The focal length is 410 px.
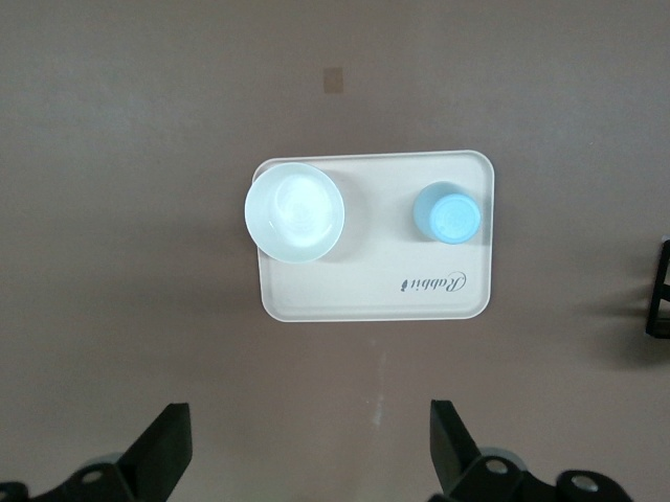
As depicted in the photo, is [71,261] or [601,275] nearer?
[601,275]

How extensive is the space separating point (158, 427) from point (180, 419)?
0.011 m

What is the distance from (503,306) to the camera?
547 millimetres

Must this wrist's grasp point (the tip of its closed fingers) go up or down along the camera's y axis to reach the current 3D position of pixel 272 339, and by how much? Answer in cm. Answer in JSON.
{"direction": "down", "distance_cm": 5.7}

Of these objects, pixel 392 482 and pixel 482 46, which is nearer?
pixel 482 46

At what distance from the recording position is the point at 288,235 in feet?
1.721

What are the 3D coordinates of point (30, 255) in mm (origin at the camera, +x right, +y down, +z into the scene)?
(-438, 0, 573)

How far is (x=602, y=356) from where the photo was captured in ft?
1.812

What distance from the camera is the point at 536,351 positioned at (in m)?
0.557

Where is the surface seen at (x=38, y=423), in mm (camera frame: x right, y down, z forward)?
(-469, 262, 629)

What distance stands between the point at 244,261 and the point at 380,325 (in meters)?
0.207

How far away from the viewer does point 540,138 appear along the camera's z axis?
0.499 m

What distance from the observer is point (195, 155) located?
53.0 centimetres

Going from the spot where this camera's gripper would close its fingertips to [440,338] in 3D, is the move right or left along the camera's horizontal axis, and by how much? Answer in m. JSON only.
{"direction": "right", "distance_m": 0.152}

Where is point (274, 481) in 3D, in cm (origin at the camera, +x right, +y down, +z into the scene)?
(-9.9, 35.2, 62.7)

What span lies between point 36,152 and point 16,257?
0.512ft

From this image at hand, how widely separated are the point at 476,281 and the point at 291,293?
0.250 m

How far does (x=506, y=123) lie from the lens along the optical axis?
1.635ft

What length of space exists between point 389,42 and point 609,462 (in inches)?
25.89

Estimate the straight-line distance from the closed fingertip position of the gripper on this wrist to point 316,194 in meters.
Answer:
0.373

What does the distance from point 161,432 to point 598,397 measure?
62.5cm

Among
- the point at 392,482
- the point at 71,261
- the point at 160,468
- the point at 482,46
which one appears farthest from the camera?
the point at 392,482

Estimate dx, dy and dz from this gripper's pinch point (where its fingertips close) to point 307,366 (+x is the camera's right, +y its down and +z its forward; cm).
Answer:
(-3.4, 9.7, 41.8)

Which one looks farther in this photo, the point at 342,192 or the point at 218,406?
the point at 218,406

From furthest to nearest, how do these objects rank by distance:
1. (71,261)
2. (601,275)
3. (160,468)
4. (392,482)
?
(392,482) > (71,261) > (601,275) > (160,468)

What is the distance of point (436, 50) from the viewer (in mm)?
486

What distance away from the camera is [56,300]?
0.585 m
